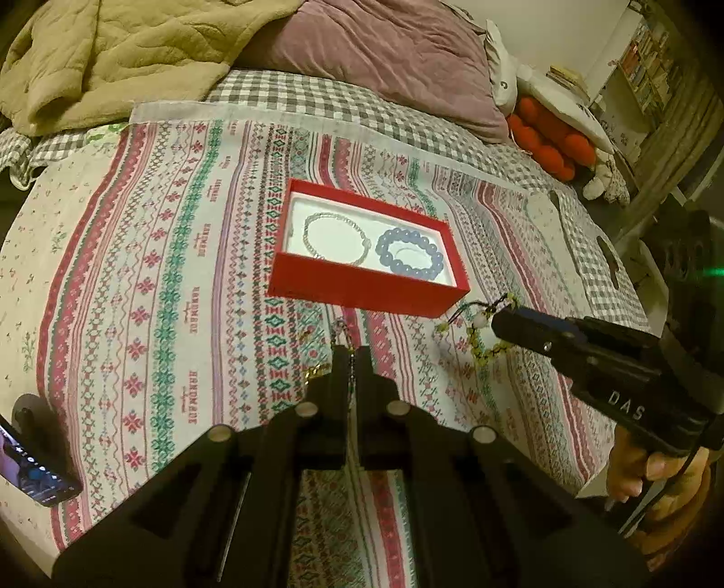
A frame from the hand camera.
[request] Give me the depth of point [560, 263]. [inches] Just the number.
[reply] 18.6
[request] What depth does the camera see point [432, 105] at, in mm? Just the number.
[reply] 593
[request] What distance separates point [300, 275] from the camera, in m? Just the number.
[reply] 0.214
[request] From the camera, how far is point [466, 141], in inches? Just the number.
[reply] 21.9
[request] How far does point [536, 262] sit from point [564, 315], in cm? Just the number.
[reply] 11.4
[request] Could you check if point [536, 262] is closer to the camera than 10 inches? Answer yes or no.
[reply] no
